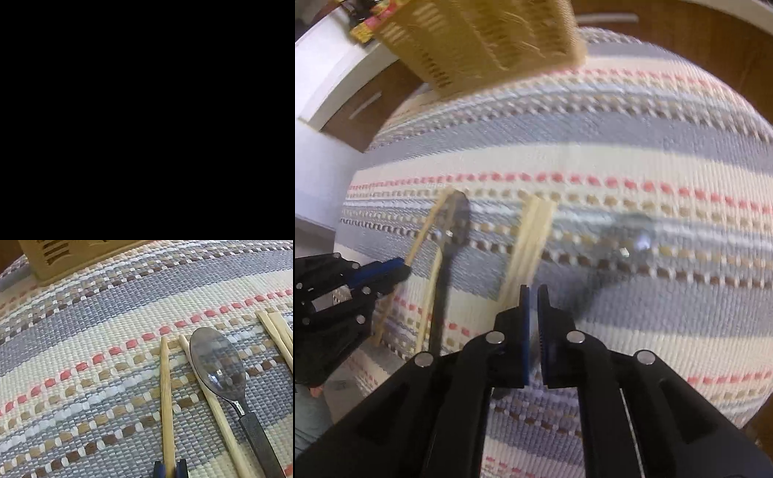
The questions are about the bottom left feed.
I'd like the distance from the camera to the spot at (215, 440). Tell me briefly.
The camera is 126 mm from the spot at (215, 440).
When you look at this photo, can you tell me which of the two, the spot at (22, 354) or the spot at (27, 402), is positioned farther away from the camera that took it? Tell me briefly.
The spot at (22, 354) is more distant.
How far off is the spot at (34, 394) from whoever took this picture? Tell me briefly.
153 mm from the camera.
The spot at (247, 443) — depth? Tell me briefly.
About 123 mm from the camera.
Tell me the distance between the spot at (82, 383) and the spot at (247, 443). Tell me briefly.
Around 114 mm, point to point.
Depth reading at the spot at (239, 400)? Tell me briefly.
I'd estimate 136 mm.
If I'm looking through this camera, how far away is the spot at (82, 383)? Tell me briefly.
154 mm.
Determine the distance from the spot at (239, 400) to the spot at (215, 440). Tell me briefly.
Just about 31 mm.
